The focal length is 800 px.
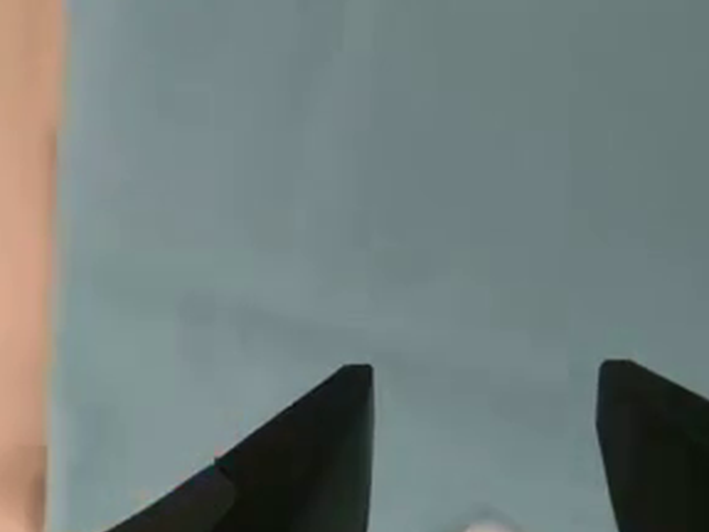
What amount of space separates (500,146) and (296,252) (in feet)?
0.16

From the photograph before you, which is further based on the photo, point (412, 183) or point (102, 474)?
point (102, 474)

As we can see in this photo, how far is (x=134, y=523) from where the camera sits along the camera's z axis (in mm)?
66

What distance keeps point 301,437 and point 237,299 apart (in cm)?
9.6

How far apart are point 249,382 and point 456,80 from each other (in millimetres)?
82

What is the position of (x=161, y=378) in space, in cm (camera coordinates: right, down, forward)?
(-4.4, 2.6, 18.8)

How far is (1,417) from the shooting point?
0.684ft

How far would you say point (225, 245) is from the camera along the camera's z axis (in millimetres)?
172

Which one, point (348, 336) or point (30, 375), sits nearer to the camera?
point (348, 336)

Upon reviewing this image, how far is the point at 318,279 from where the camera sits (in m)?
0.17

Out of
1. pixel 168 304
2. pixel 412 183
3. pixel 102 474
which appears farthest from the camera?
pixel 102 474

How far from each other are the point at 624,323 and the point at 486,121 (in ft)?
0.15

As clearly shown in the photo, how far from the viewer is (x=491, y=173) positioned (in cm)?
14.9

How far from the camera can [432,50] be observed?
0.14 metres

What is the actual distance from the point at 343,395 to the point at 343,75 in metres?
0.08

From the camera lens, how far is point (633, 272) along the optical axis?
147 mm

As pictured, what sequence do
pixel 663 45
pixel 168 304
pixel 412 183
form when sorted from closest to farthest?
pixel 663 45, pixel 412 183, pixel 168 304

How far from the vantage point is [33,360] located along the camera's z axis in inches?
7.81

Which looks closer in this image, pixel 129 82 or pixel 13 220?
pixel 129 82

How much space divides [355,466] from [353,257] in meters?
0.08

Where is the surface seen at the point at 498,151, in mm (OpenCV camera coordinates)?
(27, -21, 148)

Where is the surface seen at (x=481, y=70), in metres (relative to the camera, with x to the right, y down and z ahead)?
(0.023, -0.036, 0.144)

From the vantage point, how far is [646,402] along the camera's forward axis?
8.9cm
